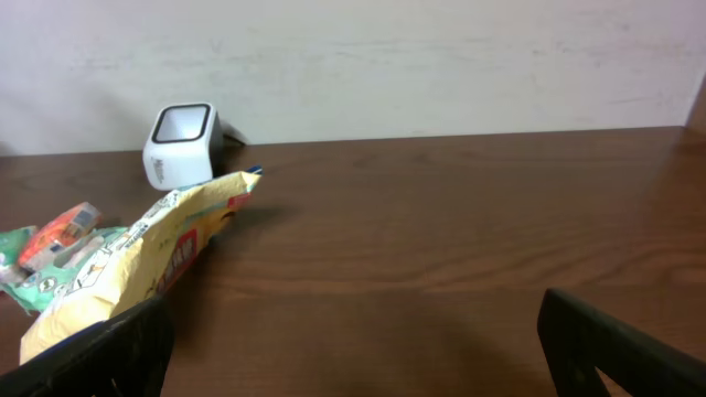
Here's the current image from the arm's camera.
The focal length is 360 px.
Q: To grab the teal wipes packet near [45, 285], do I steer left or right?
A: left
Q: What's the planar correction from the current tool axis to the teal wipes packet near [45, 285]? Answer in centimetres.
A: left: 25.7, then down: 12.0
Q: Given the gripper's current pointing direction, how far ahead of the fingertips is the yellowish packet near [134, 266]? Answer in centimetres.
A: 12.6
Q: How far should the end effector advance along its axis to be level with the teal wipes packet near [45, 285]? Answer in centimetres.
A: 16.7
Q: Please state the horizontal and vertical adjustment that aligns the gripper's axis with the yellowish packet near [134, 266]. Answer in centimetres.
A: left: 14.6, then down: 7.1
